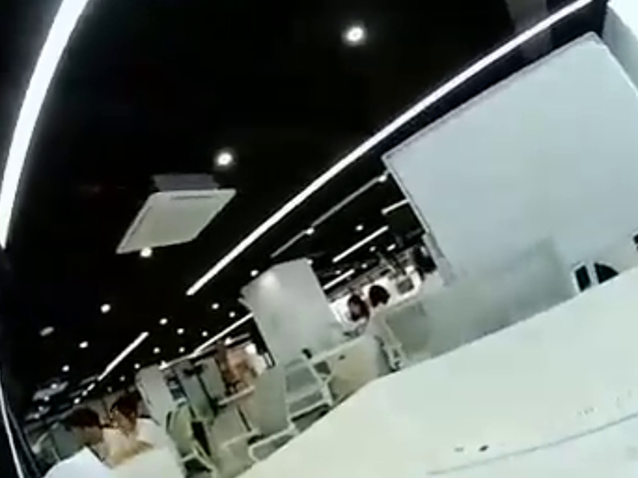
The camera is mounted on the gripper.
Which has the lower depth value, pixel [13, 107] or pixel [334, 281]? Pixel [13, 107]
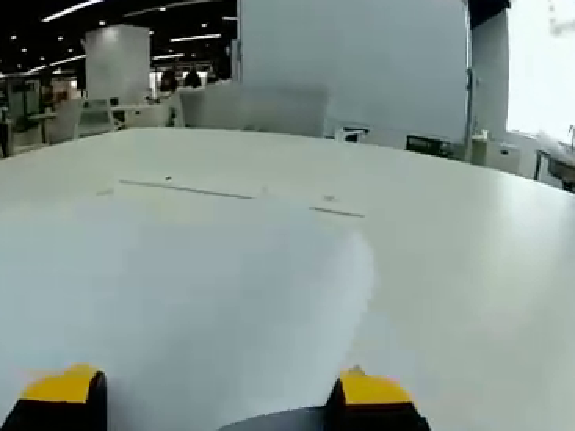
Which has the lower depth value, pixel [253, 317] or pixel [395, 132]? Pixel [253, 317]
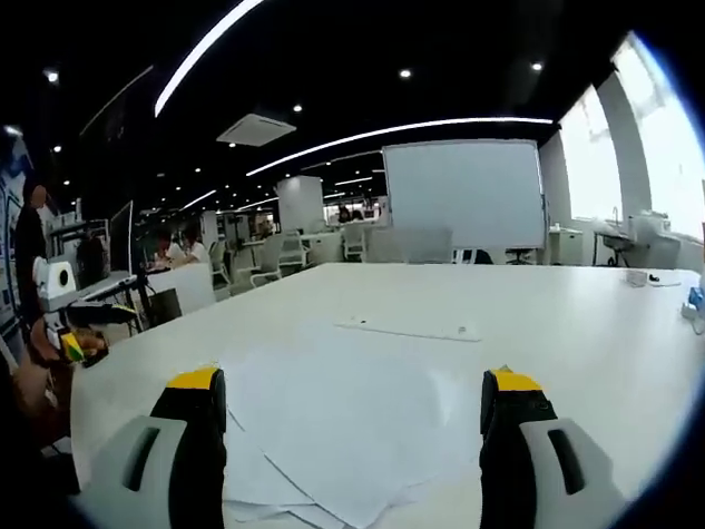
Which has the lower depth value, pixel [334, 319] or pixel [289, 187]? Pixel [334, 319]
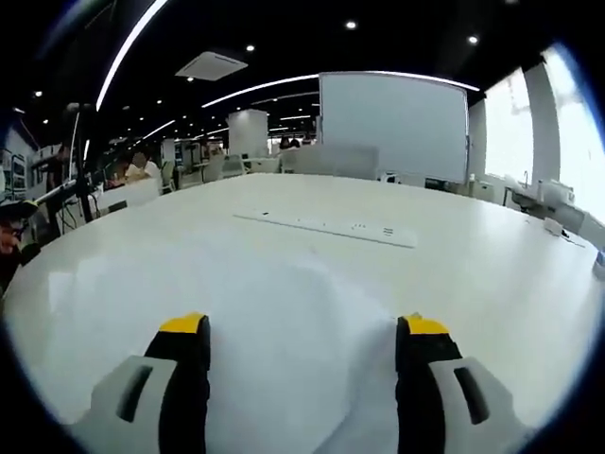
Which has the lower depth value, pixel [323, 284] or pixel [323, 383]? Pixel [323, 383]
